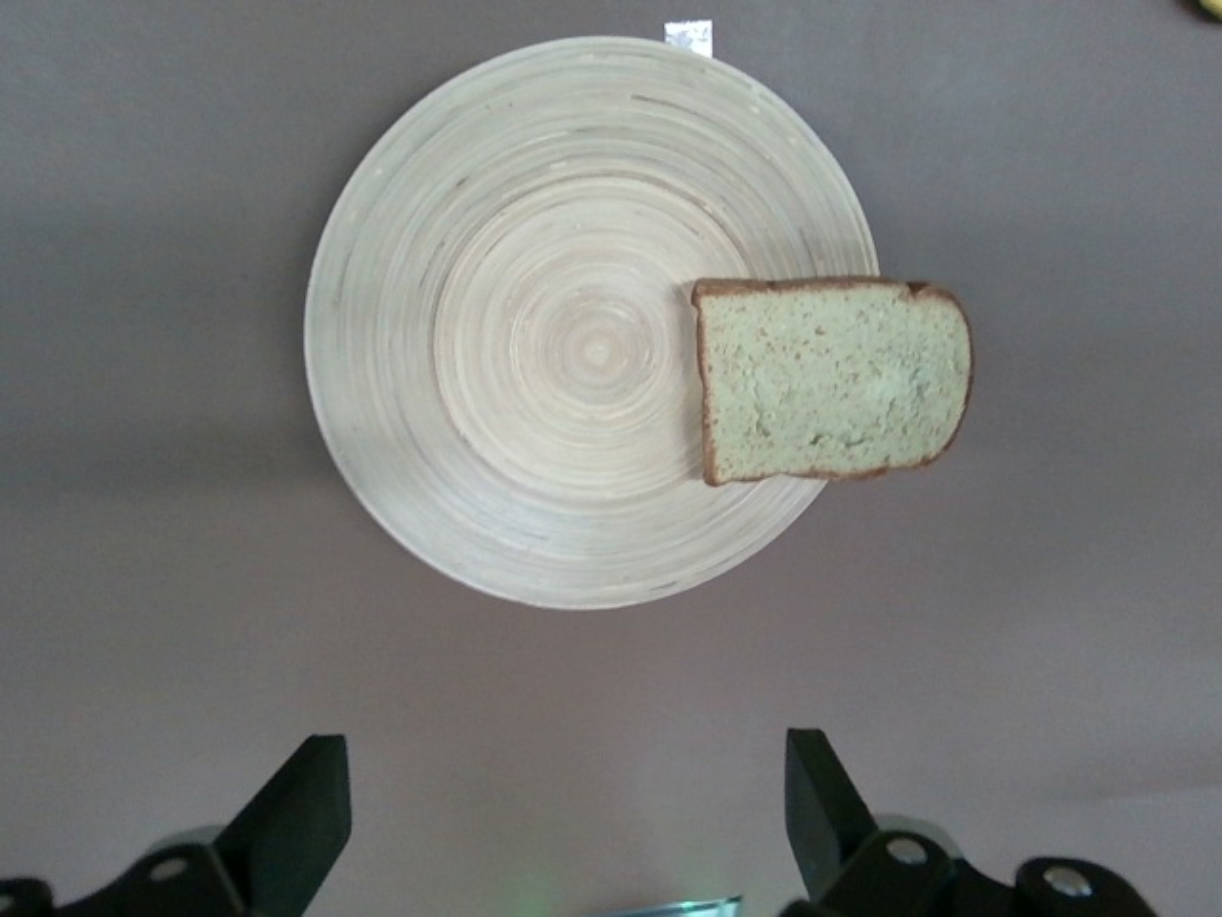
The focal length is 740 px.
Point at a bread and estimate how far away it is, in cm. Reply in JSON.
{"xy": [831, 379], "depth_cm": 39.5}
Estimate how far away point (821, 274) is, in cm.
39.6
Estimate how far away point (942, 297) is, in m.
0.37
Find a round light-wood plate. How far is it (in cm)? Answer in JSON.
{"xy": [497, 344], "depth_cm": 40.3}
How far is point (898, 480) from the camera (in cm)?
49.5
